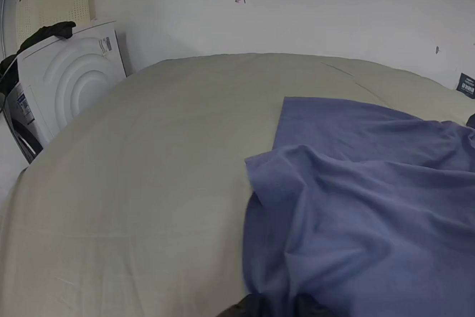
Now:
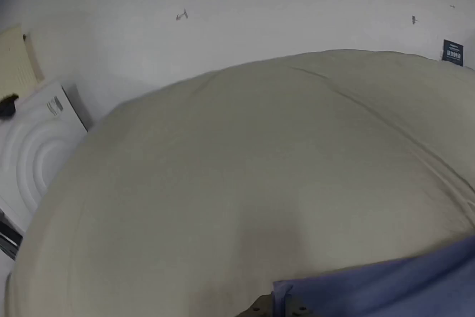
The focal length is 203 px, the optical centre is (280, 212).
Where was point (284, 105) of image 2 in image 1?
[320, 83]
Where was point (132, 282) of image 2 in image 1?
[201, 146]
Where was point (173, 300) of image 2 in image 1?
[240, 153]
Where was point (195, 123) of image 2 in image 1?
[251, 79]
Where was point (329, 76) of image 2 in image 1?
[354, 75]
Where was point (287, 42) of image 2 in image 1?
[324, 45]
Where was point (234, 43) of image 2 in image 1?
[278, 35]
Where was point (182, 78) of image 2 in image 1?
[225, 53]
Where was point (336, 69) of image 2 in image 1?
[361, 73]
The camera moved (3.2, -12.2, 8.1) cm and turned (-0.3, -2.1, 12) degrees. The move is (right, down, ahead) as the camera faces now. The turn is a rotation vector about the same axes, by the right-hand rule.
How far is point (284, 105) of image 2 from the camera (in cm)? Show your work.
Match in image 1: (320, 83)
Lens distortion: too large to triangulate
Depth ≈ 28.5 cm
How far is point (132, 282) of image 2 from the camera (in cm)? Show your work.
Match in image 1: (201, 146)
Lens distortion: too large to triangulate
Depth ≈ 14.3 cm
